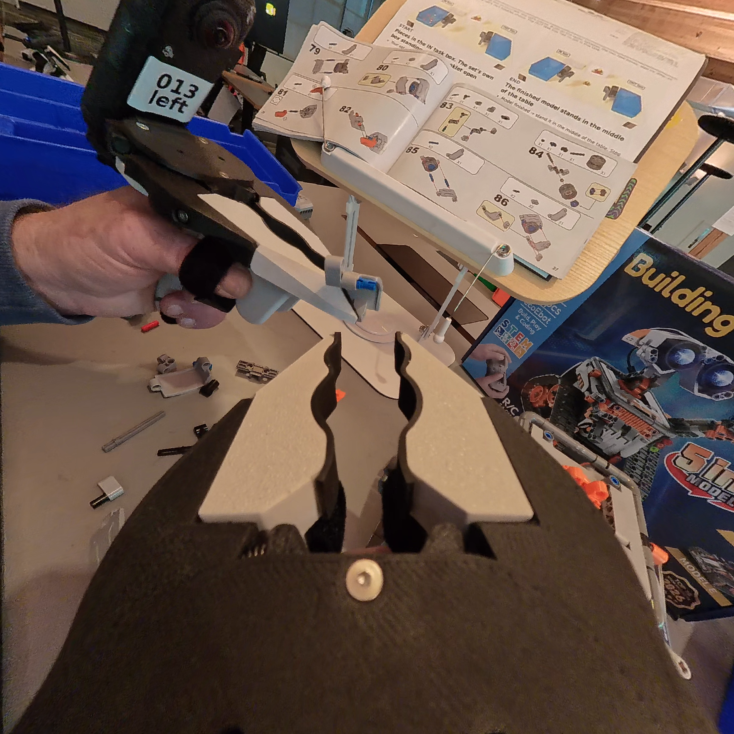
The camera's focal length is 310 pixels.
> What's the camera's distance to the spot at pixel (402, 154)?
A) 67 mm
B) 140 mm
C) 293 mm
C
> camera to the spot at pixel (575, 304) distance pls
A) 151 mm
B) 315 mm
B
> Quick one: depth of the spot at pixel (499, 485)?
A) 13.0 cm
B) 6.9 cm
B
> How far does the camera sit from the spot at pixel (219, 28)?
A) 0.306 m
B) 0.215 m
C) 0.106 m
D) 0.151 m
D
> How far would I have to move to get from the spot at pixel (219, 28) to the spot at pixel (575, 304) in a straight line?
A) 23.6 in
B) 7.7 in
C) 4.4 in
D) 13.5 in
D
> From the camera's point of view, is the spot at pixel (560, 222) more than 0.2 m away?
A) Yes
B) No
A
